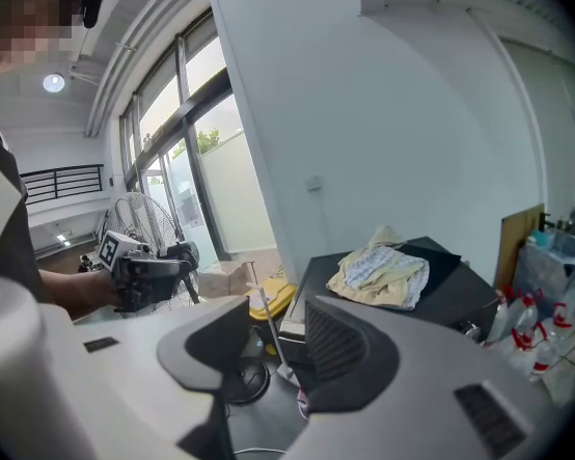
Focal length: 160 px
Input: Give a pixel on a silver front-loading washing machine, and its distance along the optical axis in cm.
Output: No silver front-loading washing machine in view, so I can't say.
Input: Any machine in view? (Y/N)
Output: Y
